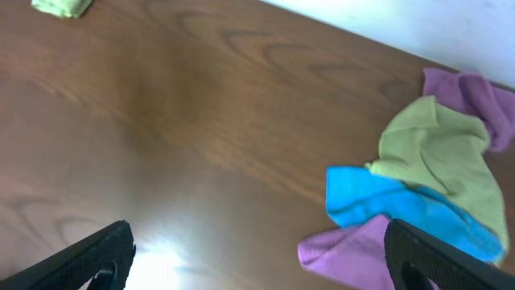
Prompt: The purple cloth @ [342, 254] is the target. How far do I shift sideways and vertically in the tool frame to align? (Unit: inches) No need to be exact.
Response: 5 to the right / 10 down

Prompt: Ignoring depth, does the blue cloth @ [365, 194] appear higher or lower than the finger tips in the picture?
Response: higher

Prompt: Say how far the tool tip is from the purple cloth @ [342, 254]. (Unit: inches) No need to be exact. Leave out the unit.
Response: 15

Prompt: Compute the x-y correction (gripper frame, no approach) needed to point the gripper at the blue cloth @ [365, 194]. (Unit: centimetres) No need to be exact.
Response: 19 to the right / 20 down

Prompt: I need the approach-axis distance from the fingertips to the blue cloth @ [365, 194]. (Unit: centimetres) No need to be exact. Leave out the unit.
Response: 31

